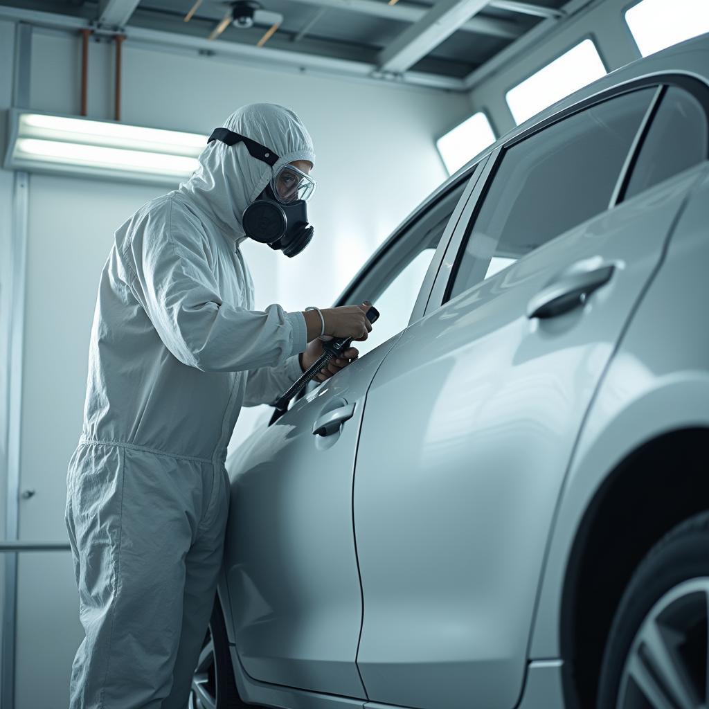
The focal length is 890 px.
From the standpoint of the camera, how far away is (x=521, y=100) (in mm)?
5074

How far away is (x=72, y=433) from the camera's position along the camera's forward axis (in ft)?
14.2

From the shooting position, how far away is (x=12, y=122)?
4.23 meters

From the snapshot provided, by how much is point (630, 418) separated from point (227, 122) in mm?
1608

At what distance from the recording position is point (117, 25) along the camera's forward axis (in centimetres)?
450

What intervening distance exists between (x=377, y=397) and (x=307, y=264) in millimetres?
3479

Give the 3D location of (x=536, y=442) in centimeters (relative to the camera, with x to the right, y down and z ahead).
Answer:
(22, 11, 109)

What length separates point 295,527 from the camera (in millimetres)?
1762

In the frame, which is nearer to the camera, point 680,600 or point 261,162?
point 680,600

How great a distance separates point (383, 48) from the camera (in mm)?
5234

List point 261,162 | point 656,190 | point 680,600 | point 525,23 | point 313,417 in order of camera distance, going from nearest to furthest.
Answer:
point 680,600 < point 656,190 < point 313,417 < point 261,162 < point 525,23

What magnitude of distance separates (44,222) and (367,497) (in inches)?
137

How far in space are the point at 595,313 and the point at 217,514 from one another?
1272 millimetres

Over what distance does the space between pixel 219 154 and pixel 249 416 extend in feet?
8.90

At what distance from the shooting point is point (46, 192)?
446 cm

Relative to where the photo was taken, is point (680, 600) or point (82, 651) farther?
point (82, 651)

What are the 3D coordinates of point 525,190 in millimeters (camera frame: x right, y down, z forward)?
(316, -301, 1641)

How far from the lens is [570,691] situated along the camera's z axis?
104 cm

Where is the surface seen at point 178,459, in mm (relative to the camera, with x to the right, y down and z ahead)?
(-392, 235, 1992)

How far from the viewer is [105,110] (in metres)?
4.59

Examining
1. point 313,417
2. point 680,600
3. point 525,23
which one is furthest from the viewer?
point 525,23

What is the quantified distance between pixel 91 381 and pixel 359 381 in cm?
76

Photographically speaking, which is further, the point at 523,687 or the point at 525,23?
the point at 525,23
